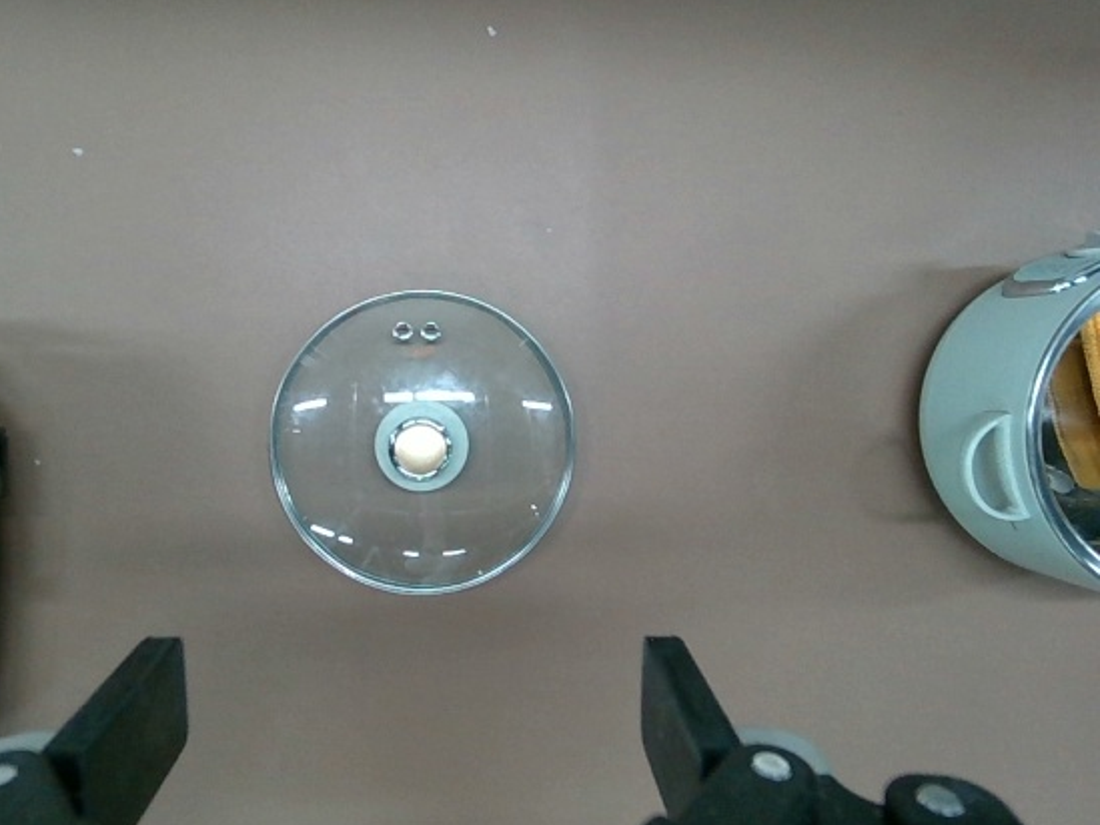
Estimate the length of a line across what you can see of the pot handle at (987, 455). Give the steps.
True size ≈ 7.2 cm
Edge pixels: (980, 415), (999, 519)
Size in pixels = sqrt((999 - 980)^2 + (519 - 415)^2) = 106 px
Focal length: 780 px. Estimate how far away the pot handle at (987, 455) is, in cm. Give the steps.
Distance = focal length * true size / size in pixels = 780 * 7.2 / 106 = 53.0 cm
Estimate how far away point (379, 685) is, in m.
0.616
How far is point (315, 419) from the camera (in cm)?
61.3
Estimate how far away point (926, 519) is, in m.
0.630
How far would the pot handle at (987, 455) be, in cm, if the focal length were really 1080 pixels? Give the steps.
Distance = focal length * true size / size in pixels = 1080 * 7.2 / 106 = 73.4 cm
